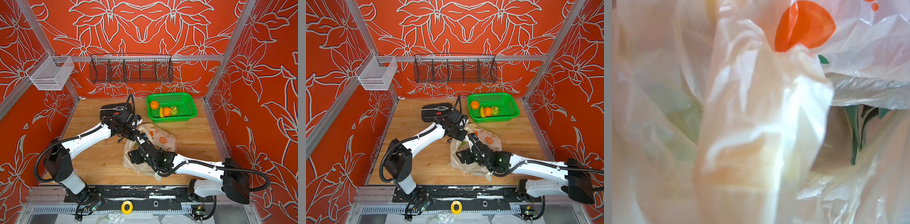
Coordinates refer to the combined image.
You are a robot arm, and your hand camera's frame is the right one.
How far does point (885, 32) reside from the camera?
0.378 ft

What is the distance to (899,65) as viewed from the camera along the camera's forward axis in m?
0.123

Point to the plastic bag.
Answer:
(743,162)

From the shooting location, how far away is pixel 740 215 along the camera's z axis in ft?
0.241

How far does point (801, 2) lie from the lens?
110 mm

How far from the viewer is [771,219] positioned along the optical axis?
7.5 centimetres

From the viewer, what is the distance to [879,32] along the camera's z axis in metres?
0.115

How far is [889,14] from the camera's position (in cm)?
11.2

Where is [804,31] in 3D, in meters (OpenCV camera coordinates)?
(0.023, -0.041, 0.111)

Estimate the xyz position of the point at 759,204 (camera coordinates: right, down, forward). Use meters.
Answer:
(-0.001, 0.028, 0.074)

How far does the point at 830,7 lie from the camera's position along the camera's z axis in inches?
4.39
